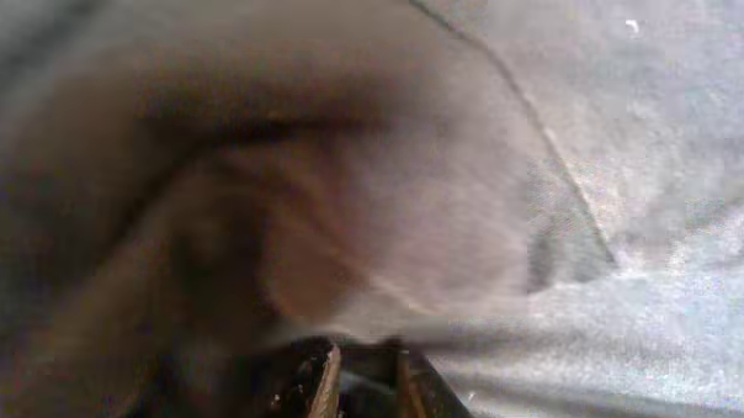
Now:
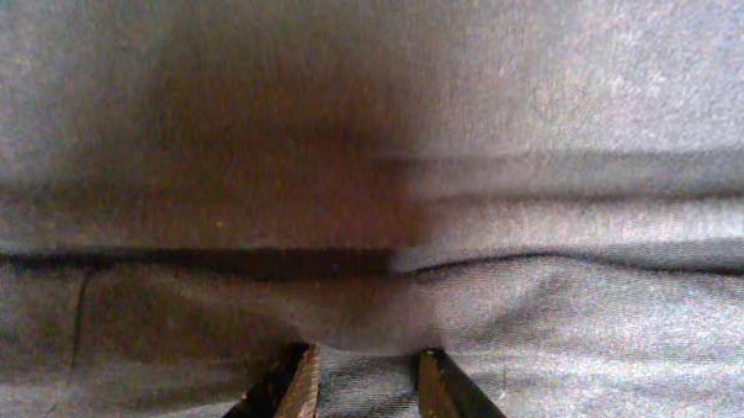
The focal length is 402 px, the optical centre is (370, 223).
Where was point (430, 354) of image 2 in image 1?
on the gripper
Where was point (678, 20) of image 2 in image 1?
out of view
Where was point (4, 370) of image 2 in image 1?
out of view
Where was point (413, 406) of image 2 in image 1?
out of view
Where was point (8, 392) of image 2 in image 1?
out of view
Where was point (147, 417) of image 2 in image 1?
out of view
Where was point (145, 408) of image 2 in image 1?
out of view
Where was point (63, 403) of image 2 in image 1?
out of view
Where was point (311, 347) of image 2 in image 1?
on the gripper
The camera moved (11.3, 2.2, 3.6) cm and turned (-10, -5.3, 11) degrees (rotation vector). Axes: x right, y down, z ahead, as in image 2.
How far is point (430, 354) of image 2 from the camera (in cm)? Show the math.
Match in image 1: it moves with the camera, so can't triangulate
Estimated depth ≈ 9.1 cm
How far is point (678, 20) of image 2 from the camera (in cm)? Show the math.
Match in image 1: out of view, so can't triangulate
Estimated depth ≈ 7.7 cm
